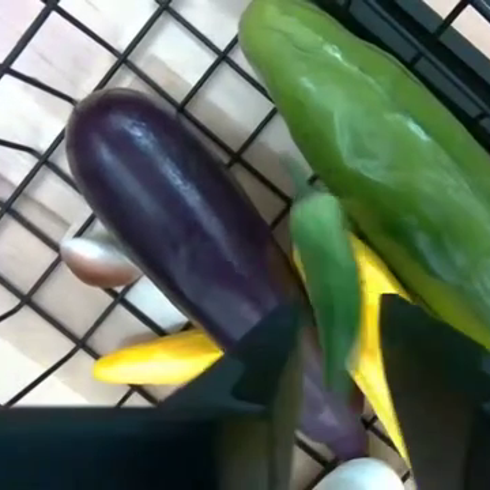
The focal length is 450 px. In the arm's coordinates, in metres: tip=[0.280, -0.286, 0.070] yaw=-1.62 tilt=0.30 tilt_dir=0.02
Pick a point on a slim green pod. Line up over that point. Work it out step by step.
Slim green pod: pixel (325, 291)
Where the gripper would land: (345, 295)
Gap right in the image ≈ -0.006 m
Gap up in the image ≈ 0.001 m
Image right, in the arm's axes = (cos(yaw), sin(yaw)) = (cos(-1.62), sin(-1.62)) = (-0.049, -0.999)
Image up, in the arm's axes = (-sin(yaw), cos(yaw)) = (0.999, -0.049)
Move = gap right × image right + gap up × image up = -0.006 × (-0.049, -0.999) + 0.001 × (0.999, -0.049) = (0.001, 0.006) m
Target = tip + move = (0.280, -0.286) + (0.001, 0.006) = (0.281, -0.280) m
Length of the move = √(0.001² + 0.006²) = 0.006 m
Already lined up (within 0.02 m)? 0.006 < 0.02, so yes
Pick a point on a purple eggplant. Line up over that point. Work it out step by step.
Purple eggplant: pixel (177, 219)
Where the gripper would land: (345, 295)
Gap right in the image ≈ -0.054 m
Gap up in the image ≈ 0.023 m
Image right, in the arm's axes = (cos(yaw), sin(yaw)) = (cos(-1.62), sin(-1.62)) = (-0.049, -0.999)
Image up, in the arm's axes = (-sin(yaw), cos(yaw)) = (0.999, -0.049)
Move = gap right × image right + gap up × image up = -0.054 × (-0.049, -0.999) + 0.023 × (0.999, -0.049) = (0.026, 0.053) m
Target = tip + move = (0.280, -0.286) + (0.026, 0.053) = (0.306, -0.233) m
Length of the move = √(0.026² + 0.053²) = 0.059 m
Already lined up (within 0.02 m)? 0.059 ≥ 0.02, so no
